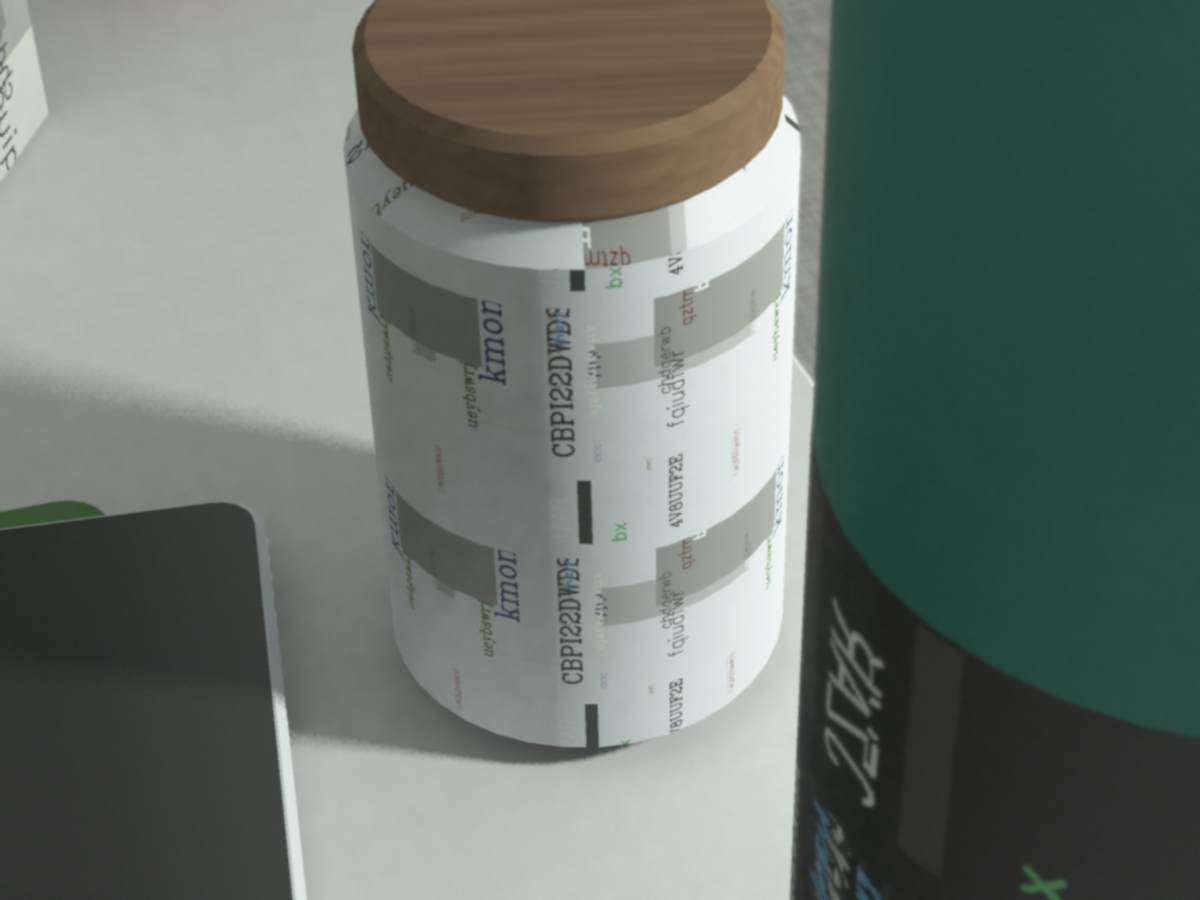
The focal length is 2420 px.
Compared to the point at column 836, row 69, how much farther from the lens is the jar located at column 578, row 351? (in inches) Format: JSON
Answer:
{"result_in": 5.8}
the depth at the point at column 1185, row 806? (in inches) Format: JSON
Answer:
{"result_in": 8.9}
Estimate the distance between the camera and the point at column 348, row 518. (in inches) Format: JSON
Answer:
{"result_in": 18.9}
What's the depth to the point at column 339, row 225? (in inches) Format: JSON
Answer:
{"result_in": 21.9}
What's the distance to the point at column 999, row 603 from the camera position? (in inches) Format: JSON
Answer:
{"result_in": 8.7}
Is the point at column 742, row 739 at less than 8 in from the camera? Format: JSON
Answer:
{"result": false}
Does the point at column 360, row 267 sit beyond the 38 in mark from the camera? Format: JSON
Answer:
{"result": false}
